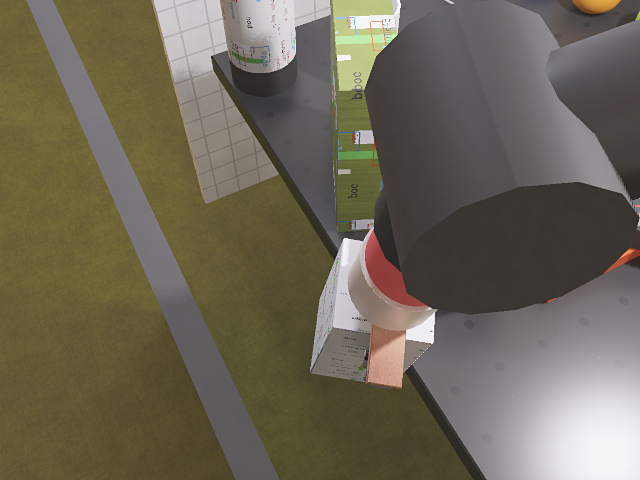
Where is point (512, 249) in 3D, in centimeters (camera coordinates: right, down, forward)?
(7.4, 0.4, 25.4)

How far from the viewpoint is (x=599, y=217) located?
0.242 metres

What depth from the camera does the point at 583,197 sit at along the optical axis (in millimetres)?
231

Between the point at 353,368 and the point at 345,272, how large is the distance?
10.3cm

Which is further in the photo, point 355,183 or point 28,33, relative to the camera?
point 28,33

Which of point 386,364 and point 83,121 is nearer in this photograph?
point 386,364

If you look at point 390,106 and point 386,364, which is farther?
point 386,364

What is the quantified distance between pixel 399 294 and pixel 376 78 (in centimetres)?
13.2

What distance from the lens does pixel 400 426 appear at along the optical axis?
48.97 inches

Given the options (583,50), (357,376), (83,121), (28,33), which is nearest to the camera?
(583,50)

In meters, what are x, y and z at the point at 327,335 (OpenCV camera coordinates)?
(0.005, 0.068, 0.472)

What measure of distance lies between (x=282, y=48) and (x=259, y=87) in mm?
63

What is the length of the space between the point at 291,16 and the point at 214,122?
0.595 meters

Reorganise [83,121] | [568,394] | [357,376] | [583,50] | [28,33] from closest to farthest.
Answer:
1. [583,50]
2. [83,121]
3. [357,376]
4. [568,394]
5. [28,33]

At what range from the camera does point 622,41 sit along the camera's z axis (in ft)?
0.838

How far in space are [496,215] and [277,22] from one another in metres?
0.611

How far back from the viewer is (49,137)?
167.5 cm

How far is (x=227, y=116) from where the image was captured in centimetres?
137.0

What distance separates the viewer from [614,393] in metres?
0.633

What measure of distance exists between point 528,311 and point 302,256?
0.818 metres

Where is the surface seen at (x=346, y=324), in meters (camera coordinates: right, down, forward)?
(0.018, 0.057, 0.450)

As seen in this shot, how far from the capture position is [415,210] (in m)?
0.246

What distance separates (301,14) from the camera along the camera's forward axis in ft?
4.142
